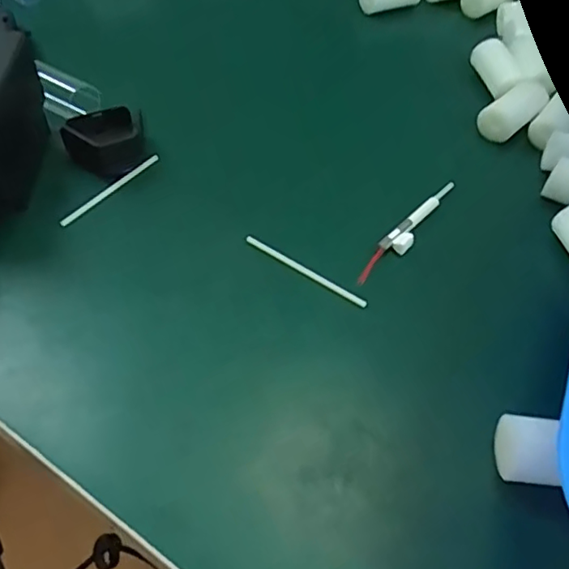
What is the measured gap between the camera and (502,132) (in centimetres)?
31.0

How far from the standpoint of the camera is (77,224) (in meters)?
0.265

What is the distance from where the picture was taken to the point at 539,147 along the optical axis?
30.8cm

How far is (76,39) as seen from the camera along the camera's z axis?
0.417 m

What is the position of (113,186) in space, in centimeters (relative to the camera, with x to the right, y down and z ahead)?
(-8.0, -4.6, 27.2)

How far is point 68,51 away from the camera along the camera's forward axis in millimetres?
420

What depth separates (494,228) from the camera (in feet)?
0.947

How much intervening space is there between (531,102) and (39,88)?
25.9 centimetres

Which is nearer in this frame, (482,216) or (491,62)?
(482,216)

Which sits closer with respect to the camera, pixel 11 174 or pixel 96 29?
pixel 11 174

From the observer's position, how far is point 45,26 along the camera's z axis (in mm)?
393

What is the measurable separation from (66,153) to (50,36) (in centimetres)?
14.9

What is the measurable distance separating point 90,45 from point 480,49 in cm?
27.6

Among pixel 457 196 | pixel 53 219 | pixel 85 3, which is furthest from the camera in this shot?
pixel 85 3

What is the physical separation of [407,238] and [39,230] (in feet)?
0.527

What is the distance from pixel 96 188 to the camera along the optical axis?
0.267 meters

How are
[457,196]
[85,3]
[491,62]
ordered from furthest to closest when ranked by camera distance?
1. [85,3]
2. [491,62]
3. [457,196]

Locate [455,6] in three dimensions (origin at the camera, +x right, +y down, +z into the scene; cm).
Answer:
(12.1, -19.8, 41.6)

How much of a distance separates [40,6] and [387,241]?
30.6cm

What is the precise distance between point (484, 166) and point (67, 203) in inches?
8.20

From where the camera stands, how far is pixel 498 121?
1.009 feet

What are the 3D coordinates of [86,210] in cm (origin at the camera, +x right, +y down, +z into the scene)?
(-9.0, -3.4, 26.5)

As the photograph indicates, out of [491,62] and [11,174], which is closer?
[11,174]
